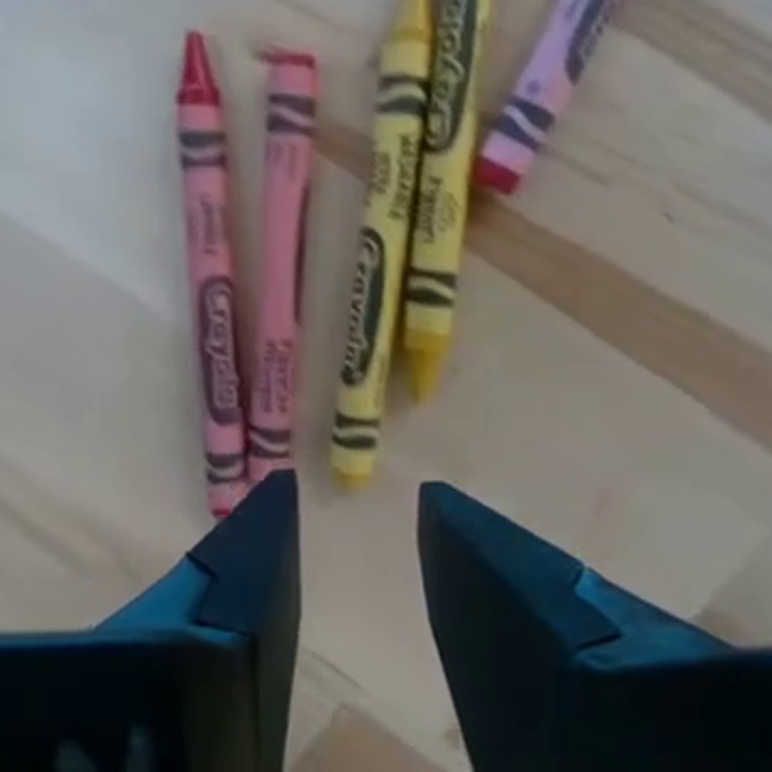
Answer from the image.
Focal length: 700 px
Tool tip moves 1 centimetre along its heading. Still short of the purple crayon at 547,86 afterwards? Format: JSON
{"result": true}
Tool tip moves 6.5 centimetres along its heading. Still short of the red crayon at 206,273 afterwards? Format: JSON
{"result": false}
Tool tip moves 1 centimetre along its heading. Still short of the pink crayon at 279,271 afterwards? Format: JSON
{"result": true}
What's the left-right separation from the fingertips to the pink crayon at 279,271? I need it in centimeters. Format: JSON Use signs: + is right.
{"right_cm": -1.6}
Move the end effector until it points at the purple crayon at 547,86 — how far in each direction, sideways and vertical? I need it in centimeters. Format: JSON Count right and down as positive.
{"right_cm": 2.9, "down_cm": -6.2}
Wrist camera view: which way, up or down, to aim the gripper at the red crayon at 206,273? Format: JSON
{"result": "up"}
